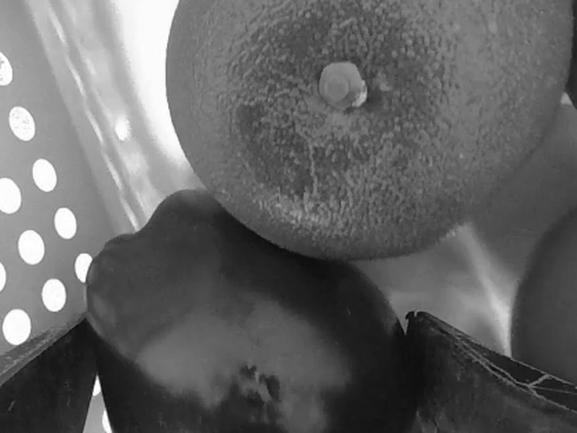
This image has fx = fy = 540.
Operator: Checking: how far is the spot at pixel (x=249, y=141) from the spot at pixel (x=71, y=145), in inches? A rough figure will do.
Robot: 3 inches.
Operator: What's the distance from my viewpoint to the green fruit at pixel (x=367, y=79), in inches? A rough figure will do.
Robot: 3 inches.
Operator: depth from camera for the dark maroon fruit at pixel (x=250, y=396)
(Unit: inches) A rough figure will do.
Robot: 4 inches.
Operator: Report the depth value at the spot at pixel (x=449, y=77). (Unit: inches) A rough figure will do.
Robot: 3 inches.
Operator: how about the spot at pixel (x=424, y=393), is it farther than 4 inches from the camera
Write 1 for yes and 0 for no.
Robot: 1
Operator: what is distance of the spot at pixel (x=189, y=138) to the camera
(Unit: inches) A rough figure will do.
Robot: 4 inches.
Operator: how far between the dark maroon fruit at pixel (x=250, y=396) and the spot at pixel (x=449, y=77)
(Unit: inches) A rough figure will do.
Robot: 3 inches.
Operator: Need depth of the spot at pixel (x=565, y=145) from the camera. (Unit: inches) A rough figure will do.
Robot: 6 inches.
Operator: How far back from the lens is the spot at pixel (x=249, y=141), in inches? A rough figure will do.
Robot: 4 inches.
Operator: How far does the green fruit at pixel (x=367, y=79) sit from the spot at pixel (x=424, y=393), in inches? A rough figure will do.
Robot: 3 inches.
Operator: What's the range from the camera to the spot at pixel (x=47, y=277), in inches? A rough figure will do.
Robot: 5 inches.
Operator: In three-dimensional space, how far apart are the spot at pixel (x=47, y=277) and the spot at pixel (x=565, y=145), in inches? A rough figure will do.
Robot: 5 inches.
